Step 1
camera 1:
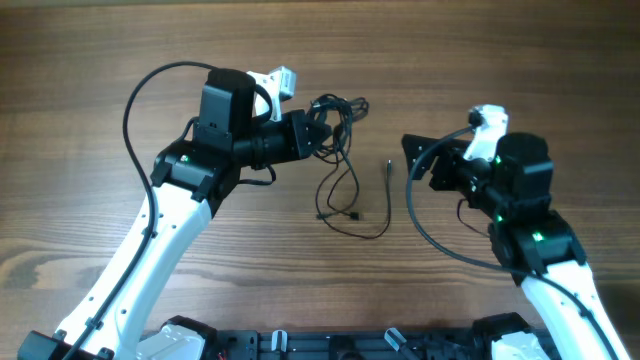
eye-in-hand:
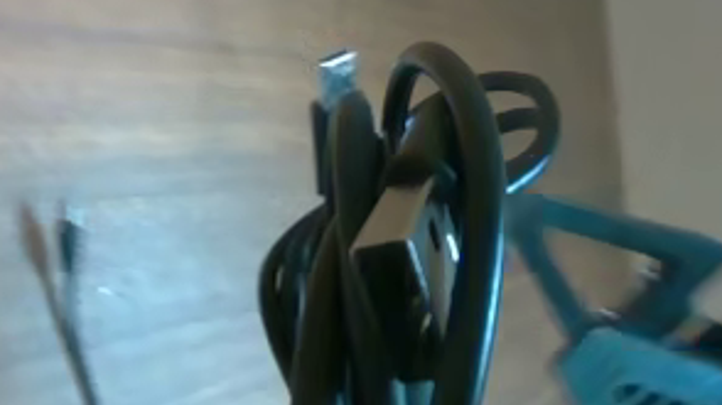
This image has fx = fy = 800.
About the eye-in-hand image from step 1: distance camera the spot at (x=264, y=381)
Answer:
roughly 42.1 centimetres
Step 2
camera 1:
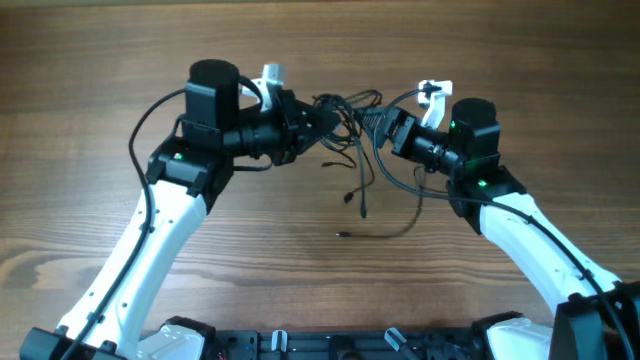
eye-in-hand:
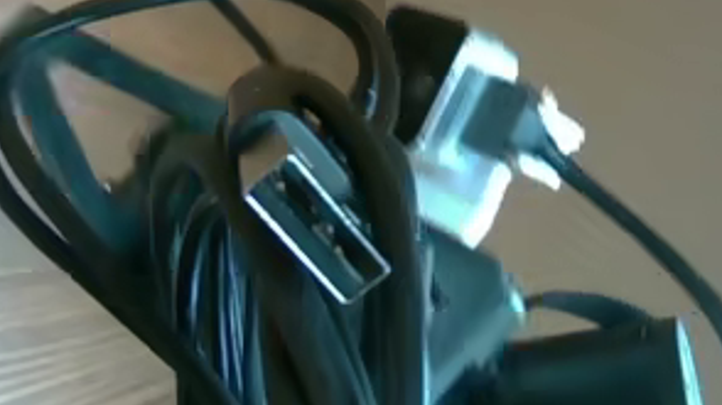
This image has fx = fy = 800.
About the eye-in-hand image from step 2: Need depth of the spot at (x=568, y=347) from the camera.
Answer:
roughly 25.3 centimetres
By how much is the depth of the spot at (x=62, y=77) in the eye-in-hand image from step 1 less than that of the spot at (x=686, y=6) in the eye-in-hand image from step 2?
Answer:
47.0 centimetres
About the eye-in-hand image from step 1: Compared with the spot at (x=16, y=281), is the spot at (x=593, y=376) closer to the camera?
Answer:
yes
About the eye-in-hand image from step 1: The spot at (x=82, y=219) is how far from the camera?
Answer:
roughly 34.6 centimetres
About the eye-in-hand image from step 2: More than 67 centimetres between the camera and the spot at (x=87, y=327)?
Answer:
no
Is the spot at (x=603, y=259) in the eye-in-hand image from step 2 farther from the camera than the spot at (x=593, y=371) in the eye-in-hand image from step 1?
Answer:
yes
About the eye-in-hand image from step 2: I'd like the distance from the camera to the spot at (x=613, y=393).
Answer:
roughly 23.7 centimetres
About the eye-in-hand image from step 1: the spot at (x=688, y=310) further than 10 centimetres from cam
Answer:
yes
